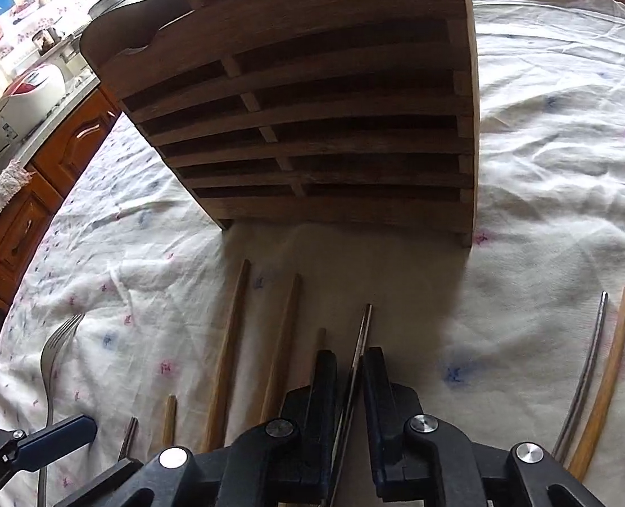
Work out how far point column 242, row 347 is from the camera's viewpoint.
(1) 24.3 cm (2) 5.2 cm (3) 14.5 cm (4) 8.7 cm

(3)

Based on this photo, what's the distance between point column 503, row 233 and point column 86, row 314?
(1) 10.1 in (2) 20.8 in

(1)

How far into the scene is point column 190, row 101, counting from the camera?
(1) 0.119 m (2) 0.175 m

(1)

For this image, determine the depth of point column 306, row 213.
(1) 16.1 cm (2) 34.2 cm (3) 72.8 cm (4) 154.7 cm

(1)

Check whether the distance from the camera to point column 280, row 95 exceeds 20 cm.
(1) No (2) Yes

(1)

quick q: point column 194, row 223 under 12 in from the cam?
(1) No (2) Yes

(2)

